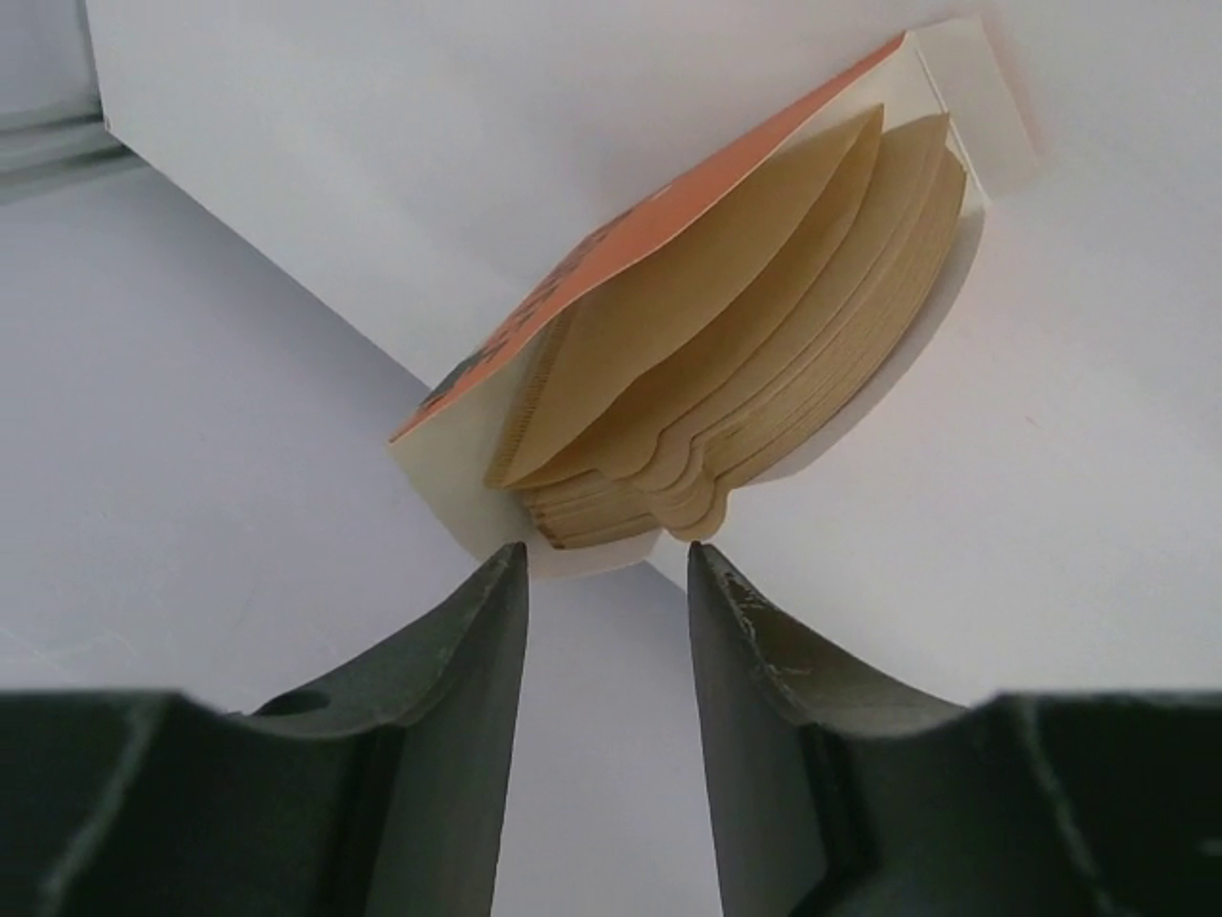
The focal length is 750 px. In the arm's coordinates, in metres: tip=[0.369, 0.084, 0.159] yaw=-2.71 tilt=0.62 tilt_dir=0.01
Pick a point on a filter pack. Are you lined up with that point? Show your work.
Filter pack: at (745, 323)
Spot straight below the gripper: (734, 418)
Gap right in the picture ≈ -0.008 m
Gap up in the picture ≈ 0.017 m
Picture right, in the arm's axes = (cos(yaw), sin(yaw)) = (cos(-2.71), sin(-2.71)) = (-0.908, -0.418)
Picture up, in the arm's axes = (-sin(yaw), cos(yaw)) = (0.418, -0.908)
Move = gap right × picture right + gap up × picture up = -0.008 × (-0.908, -0.418) + 0.017 × (0.418, -0.908) = (0.014, -0.012) m
Target = tip + move = (0.369, 0.084) + (0.014, -0.012) = (0.383, 0.072) m
Length of the move = √(0.014² + (-0.012)²) = 0.018 m
Lined up (within 0.02 m)? 0.018 < 0.02, so yes
